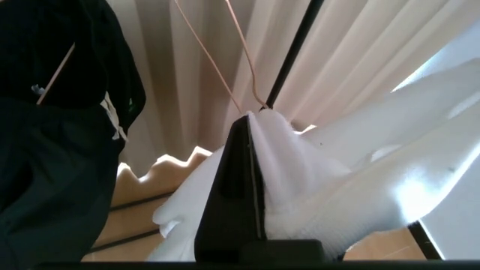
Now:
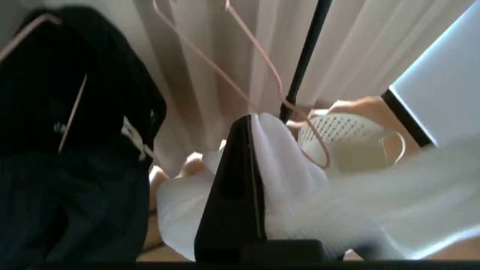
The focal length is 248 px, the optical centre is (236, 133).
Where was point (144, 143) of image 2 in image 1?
[120, 125]
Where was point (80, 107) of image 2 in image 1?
[62, 74]
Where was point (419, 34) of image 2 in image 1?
[387, 72]
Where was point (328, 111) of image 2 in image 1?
[301, 133]
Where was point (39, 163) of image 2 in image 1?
[13, 113]
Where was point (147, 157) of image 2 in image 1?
[121, 138]
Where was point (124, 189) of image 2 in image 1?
[92, 167]
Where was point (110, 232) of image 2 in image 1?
[72, 206]
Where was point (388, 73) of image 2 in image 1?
[358, 102]
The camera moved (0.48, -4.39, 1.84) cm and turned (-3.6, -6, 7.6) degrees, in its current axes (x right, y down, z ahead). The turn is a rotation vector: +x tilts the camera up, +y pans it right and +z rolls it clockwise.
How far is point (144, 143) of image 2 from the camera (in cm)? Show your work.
In image 1: (120, 125)
Lens distortion: small
Corrected for the turn = (120, 125) rotated by (3.6, 6, -7.6) degrees = (149, 123)
Disparity in y = 123 - 143 = -20 px
Pixels from centre = 123 - 133 = -10 px
Depth = (focal length * move down - pixels from centre * move ahead) / disparity = (248 * (-4.39) - (-10) * 1.84) / (-20) = (-1088.72 - (-18.4)) / (-20) = -1070.32 / (-20) = 53.5 cm
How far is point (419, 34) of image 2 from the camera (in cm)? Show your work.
In image 1: (387, 72)
Lens distortion: small
Corrected for the turn = (387, 72) rotated by (3.6, 6, -7.6) degrees = (417, 27)
Disparity in y = 27 - 34 = -7 px, too small to triangulate
Depth ≈ 110.9 cm
